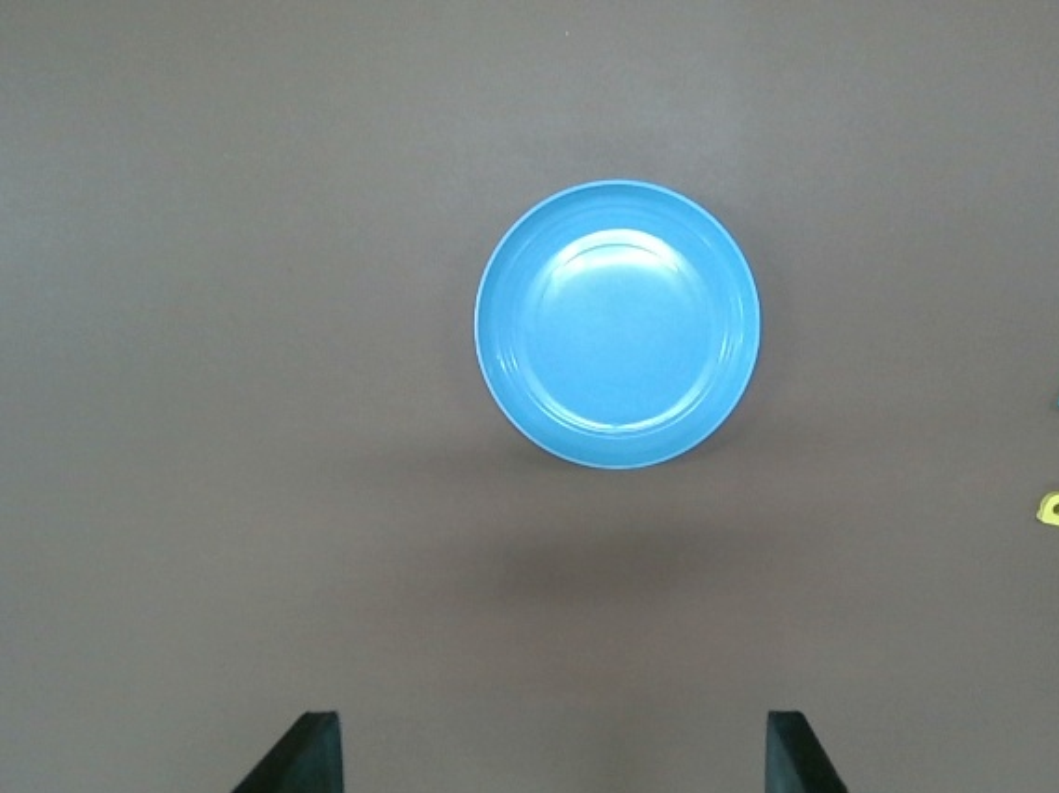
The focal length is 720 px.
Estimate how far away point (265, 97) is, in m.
0.488
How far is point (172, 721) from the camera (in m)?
0.599
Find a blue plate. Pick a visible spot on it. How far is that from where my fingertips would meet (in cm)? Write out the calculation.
Where the fingertips would meet: at (556, 727), depth ~ 16.4 cm
Blue plate: at (616, 322), depth ~ 51.6 cm
Ahead = object depth - fingertip depth = 51.6 - 16.4 = 35.2 cm
Right of the fingertips ~ 2.1 cm
Down from the fingertips ~ -15.6 cm
Distance = sqrt(ahead**2 + right**2 + down**2) = sqrt(35.2**2 + 2.1**2 + (-15.6)**2) = 38.6 cm
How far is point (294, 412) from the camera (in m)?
0.538
